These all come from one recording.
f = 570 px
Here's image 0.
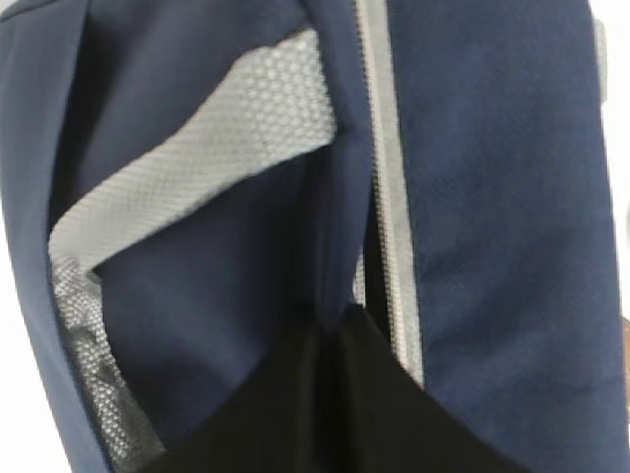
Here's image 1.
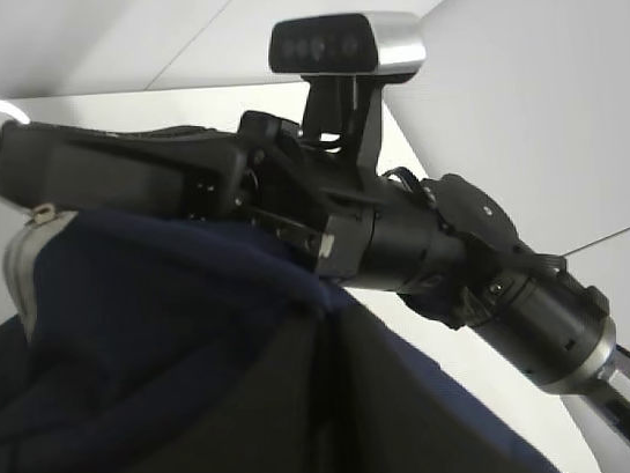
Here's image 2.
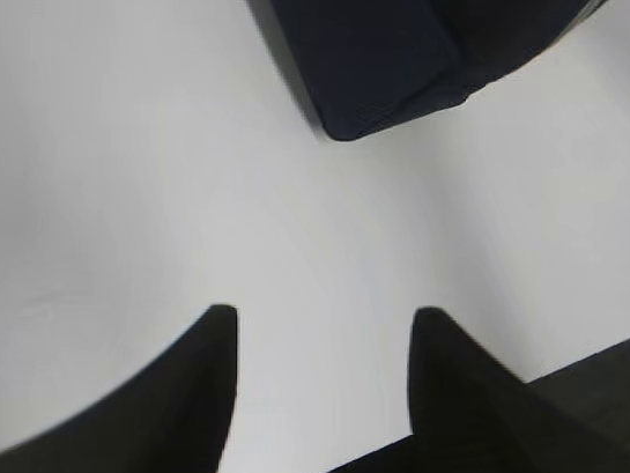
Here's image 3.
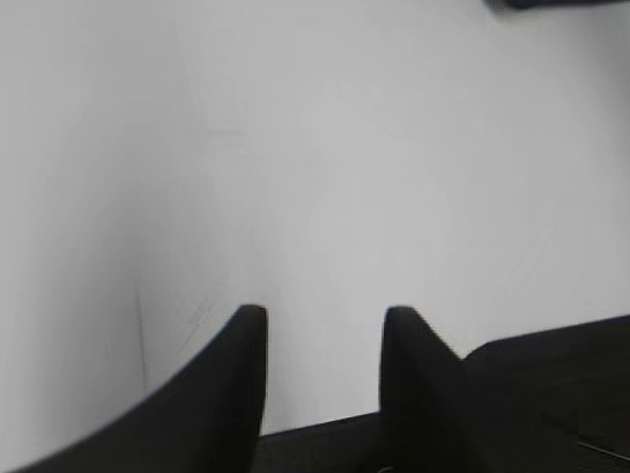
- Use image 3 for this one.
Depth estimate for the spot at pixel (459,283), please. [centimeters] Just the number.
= 35.9
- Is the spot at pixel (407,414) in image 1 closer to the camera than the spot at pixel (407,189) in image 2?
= Yep.
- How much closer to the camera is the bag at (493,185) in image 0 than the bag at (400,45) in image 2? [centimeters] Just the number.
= 23.3
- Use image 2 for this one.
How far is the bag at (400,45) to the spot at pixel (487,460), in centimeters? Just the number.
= 31.4
